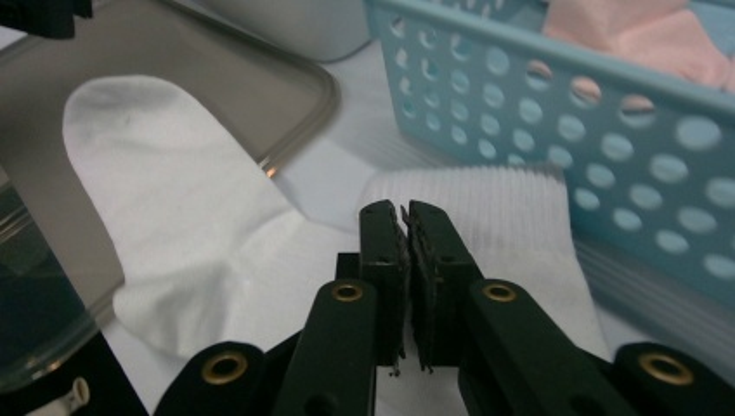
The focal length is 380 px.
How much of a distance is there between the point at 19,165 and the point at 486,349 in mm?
312

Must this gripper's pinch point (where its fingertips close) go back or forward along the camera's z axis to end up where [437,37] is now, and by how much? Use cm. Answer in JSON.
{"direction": "forward", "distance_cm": 2.5}

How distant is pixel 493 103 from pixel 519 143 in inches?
0.77

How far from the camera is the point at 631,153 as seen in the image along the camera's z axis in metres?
0.116

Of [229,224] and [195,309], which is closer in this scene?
[195,309]

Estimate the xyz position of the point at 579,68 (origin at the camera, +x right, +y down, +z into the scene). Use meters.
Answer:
(0.061, -0.040, 0.106)

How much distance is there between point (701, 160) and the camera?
10.3cm

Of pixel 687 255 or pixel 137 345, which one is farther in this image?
pixel 137 345

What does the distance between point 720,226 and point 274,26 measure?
0.253 m

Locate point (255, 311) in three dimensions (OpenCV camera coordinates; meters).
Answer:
(-0.048, 0.044, 0.162)

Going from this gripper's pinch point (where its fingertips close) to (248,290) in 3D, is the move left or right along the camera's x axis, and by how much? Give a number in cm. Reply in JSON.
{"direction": "left", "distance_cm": 6.1}

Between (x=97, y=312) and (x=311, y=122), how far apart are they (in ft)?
0.473

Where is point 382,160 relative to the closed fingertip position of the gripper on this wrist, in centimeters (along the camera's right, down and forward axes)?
(0.0, -3.2, 8.9)

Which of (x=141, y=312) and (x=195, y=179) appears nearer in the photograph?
(x=141, y=312)

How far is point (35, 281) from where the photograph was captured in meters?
0.191

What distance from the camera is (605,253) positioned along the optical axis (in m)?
0.154

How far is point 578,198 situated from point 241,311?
0.146 metres

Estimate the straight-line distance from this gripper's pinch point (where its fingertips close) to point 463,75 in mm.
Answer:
71

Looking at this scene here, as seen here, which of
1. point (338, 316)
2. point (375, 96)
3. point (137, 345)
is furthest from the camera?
point (375, 96)

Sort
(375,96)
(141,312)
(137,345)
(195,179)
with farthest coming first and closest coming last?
(375,96) → (195,179) → (137,345) → (141,312)

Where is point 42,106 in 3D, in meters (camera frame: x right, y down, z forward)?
(-0.243, -0.076, 0.280)

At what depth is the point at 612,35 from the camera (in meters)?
0.210

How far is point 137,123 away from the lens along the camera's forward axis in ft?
0.759

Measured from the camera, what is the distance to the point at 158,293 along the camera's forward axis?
150mm

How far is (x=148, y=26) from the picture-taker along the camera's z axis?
1.060 feet

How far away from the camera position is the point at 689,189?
0.111 m

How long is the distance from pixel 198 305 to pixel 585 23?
24.7 cm
